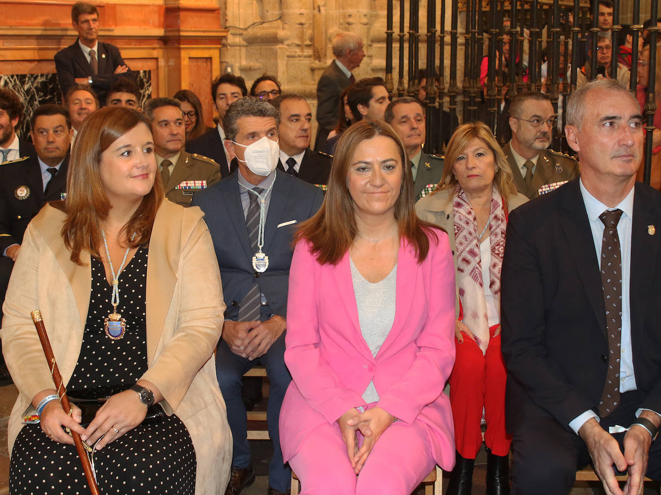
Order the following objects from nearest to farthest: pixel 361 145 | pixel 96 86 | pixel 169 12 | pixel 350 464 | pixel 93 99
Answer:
pixel 350 464, pixel 361 145, pixel 93 99, pixel 96 86, pixel 169 12

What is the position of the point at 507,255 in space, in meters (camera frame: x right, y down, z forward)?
(0.65, 0.03, 2.77)

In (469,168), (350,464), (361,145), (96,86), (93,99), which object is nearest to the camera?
(350,464)

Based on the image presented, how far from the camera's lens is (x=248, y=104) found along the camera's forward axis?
384 cm

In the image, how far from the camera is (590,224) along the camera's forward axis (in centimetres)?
268

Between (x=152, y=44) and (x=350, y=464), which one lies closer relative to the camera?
(x=350, y=464)

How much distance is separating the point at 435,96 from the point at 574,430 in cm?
285

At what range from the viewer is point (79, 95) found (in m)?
5.24

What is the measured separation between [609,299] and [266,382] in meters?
2.39

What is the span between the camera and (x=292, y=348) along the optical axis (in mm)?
2803

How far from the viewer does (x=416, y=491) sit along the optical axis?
328cm

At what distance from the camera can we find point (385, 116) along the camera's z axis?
4.74 metres

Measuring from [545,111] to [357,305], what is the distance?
207 cm

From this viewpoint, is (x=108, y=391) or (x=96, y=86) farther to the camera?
(x=96, y=86)

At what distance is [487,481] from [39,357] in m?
1.87

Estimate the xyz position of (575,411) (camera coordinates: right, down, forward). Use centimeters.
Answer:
(80, 54, 249)

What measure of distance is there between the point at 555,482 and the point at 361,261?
1037mm

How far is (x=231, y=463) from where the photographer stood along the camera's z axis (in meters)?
2.86

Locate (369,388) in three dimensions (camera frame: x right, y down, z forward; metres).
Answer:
(0.14, 0.51, 2.74)

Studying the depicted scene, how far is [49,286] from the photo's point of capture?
2762 millimetres

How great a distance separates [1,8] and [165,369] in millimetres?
5511

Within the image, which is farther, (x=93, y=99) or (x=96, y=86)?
(x=96, y=86)

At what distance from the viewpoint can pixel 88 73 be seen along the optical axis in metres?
6.92
